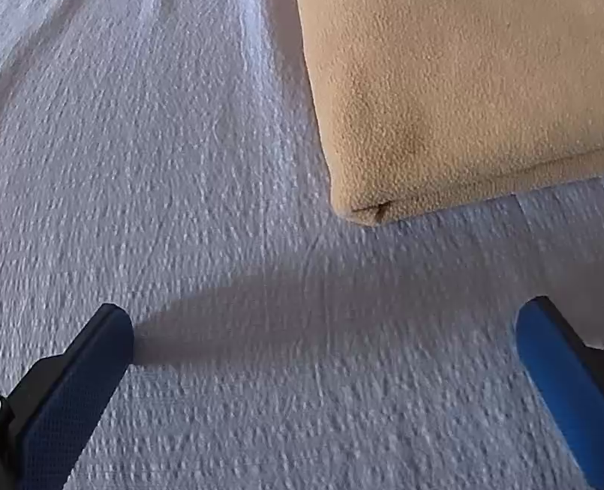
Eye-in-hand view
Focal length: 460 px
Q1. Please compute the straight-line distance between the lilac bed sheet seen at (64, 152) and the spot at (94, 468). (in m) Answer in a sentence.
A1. Taking depth into account, the lilac bed sheet seen at (64, 152) and the spot at (94, 468) are 0.110 metres apart.

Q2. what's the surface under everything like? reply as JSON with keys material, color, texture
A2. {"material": "fabric", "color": "greyish lilac", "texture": "crinkled"}

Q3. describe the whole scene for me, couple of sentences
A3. A folded tan fleece-like cloth lies at the upper right on a crinkled greyish-lilac fabric surface. Two blue and black gripper fingers come in from the lower left and lower right, open with nothing held between them. A soft shadow falls across the fabric between the fingers and the cloth.

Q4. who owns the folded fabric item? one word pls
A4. Unknown

